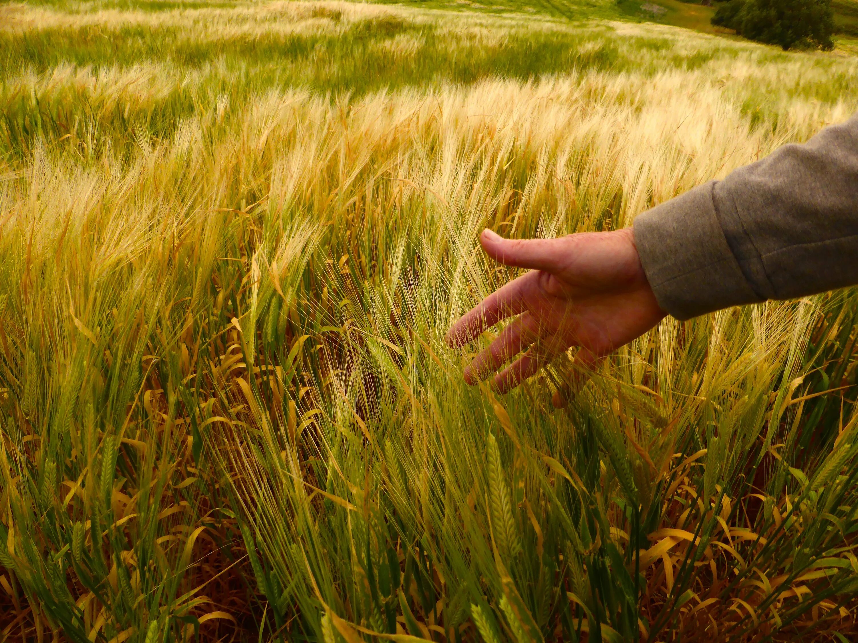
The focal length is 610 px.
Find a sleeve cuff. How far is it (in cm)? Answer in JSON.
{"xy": [691, 256], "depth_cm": 53.0}
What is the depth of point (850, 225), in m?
0.48
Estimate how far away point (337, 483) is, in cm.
42.7
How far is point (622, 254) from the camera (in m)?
0.57
